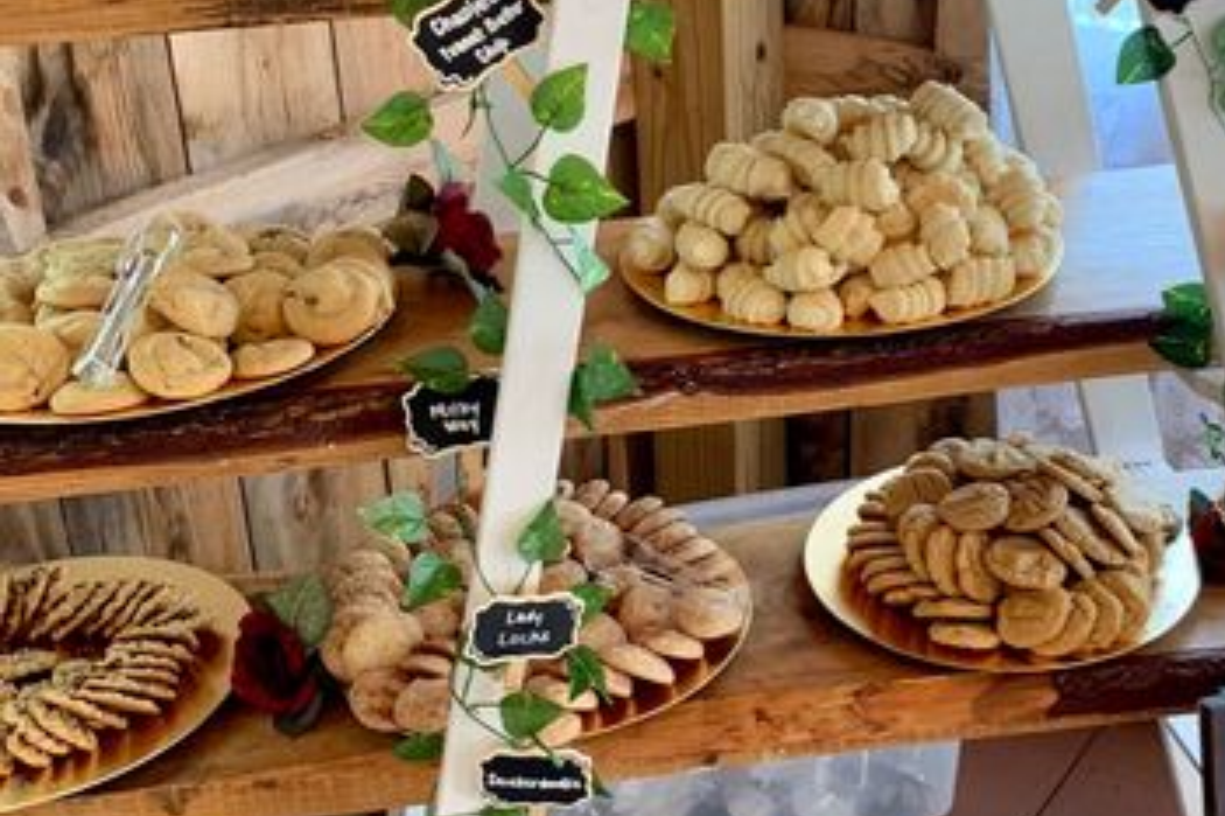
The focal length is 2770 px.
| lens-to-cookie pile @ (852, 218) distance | 2.0 m. |
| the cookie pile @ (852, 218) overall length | 0.3 m. |
